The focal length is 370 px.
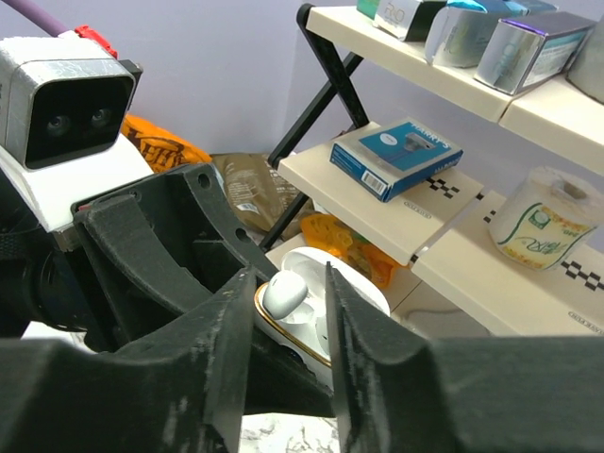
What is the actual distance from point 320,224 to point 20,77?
0.570 metres

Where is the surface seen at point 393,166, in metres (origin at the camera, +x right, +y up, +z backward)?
(0.126, 0.088, -0.528)

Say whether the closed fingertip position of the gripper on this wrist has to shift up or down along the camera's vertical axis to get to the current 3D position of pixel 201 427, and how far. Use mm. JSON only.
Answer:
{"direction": "down", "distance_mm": 22}

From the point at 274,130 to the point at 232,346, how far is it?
3.000ft

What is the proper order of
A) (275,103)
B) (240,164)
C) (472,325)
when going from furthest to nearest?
(275,103), (240,164), (472,325)

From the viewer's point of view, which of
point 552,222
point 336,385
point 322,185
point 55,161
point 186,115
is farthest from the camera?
point 186,115

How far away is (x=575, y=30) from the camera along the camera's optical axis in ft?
1.099

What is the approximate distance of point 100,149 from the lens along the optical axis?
0.164 m

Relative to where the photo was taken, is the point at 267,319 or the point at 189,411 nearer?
the point at 189,411

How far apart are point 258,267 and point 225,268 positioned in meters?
0.017

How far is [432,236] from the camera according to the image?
1.579 feet

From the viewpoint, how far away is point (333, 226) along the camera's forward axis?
0.657 meters

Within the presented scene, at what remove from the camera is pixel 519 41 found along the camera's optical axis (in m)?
0.289

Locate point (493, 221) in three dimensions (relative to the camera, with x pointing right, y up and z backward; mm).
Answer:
(260, 10, -508)

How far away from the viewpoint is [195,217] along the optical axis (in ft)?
0.586

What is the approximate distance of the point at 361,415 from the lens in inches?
2.57

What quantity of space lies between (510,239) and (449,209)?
91 mm

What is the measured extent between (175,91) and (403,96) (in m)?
0.441

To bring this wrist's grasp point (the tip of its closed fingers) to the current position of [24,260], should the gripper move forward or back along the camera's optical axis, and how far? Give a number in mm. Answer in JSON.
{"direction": "forward", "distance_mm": 39}

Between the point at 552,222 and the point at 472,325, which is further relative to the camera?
the point at 472,325

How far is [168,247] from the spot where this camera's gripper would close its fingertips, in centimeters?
6.5

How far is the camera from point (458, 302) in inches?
16.66

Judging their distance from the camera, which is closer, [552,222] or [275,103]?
[552,222]

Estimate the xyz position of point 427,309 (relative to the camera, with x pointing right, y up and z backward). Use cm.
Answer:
(21.4, -14.0, -64.4)

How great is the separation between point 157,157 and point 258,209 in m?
0.213

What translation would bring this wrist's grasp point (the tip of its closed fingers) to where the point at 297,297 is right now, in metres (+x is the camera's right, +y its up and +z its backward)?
(0.003, -0.007, 0.004)

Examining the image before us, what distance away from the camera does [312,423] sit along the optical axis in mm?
508
